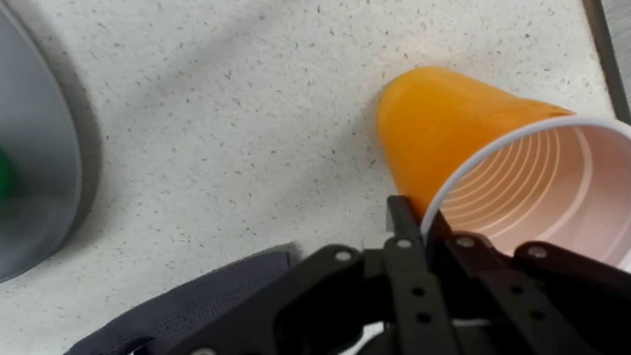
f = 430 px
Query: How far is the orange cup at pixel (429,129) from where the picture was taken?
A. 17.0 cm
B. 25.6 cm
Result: A.
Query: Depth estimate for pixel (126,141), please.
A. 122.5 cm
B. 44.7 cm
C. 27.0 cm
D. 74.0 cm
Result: C.
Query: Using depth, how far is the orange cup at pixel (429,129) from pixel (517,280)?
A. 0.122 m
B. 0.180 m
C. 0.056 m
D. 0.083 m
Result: D.
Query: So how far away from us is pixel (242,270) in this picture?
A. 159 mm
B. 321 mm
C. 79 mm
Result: B.
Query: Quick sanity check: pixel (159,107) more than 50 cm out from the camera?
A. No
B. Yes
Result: A.
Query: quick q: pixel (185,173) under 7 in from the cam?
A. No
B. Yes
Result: A.
